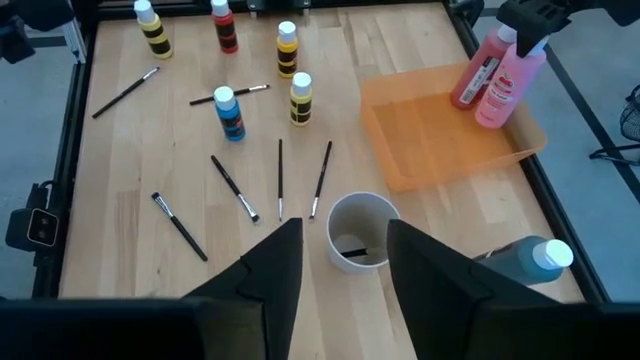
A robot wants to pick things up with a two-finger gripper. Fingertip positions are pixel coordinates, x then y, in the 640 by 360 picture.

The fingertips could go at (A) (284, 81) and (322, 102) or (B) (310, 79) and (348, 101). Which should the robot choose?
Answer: A

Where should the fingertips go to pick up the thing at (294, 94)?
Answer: [[285, 93], [317, 95]]

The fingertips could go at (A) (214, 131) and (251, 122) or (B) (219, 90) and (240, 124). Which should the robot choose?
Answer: B

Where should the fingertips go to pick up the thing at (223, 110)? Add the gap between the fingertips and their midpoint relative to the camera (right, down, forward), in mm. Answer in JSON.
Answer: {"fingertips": [[209, 112], [245, 104]], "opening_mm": 52, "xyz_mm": [-133, -102, 476]}

